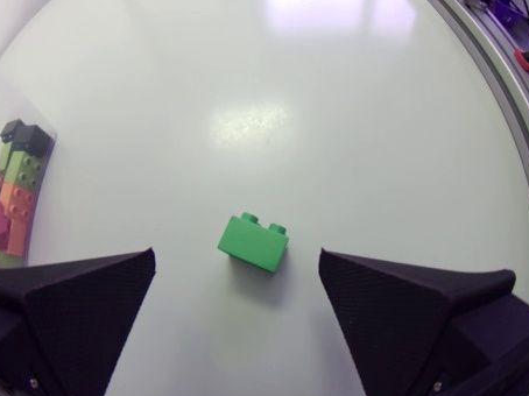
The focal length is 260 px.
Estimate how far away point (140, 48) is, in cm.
25.0
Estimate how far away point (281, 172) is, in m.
0.173
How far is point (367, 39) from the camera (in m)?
0.205
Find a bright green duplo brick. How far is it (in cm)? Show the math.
Location: (255, 242)
Endpoints: (225, 228), (283, 252)
Size in the image = √((283 − 225)² + (252 − 228)²) = 63 px
Actual size ≈ 3.2 cm
Depth = focal length × actual size / size in the image = 260 × 3.2 / 63 = 13.2 cm
